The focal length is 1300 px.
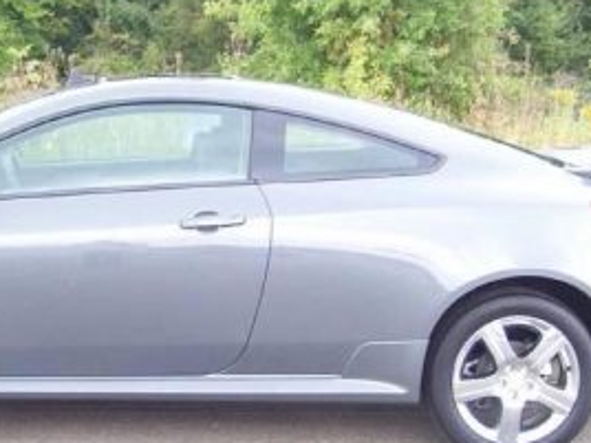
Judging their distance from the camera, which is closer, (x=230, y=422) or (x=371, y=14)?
(x=230, y=422)

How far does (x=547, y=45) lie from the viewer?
59.2m

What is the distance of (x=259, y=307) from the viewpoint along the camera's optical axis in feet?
15.8

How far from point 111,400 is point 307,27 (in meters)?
16.3

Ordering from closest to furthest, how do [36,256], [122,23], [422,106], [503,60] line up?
[36,256]
[422,106]
[503,60]
[122,23]

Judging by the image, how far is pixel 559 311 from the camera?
4.97 m

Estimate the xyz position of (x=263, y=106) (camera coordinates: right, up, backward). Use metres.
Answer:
(-0.12, 0.44, -5.01)

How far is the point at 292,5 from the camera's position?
20.6 metres

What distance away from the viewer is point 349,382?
4937 mm

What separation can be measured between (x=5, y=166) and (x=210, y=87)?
857 millimetres

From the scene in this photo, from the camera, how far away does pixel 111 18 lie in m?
60.5

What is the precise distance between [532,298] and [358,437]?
0.90m

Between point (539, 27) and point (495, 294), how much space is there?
183ft

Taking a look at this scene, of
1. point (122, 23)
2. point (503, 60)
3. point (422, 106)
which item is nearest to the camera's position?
point (422, 106)

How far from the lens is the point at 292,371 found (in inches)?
194

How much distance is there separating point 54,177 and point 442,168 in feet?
4.88

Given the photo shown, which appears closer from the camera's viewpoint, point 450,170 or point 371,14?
point 450,170

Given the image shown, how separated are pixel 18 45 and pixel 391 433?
56.4m

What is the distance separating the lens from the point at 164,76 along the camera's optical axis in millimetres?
5148

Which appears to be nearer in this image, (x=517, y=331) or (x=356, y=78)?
(x=517, y=331)

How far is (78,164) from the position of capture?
4930mm

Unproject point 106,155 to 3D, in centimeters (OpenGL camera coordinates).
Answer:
(-72, 25, -497)

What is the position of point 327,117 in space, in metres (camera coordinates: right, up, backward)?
(0.12, 0.40, -5.06)
